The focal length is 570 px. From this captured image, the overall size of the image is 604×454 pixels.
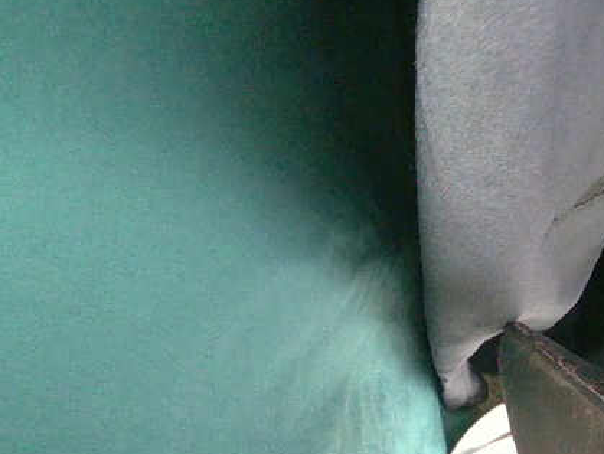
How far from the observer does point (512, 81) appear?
0.089 metres

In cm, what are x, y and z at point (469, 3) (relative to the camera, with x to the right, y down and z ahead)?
(2.3, -3.0, 7.7)

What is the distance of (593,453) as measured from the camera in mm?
84

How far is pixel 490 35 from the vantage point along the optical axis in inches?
3.20

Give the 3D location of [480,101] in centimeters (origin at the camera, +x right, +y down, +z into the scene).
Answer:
(2.9, -2.0, 9.2)

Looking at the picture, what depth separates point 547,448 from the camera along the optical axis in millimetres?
105

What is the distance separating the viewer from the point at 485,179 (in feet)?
0.349

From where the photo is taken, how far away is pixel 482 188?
4.26 inches

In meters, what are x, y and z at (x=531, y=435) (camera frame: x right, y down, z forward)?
(0.050, 0.045, 0.116)

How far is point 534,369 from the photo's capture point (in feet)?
0.376

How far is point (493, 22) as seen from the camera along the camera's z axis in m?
0.079

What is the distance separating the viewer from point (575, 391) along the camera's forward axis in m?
0.091
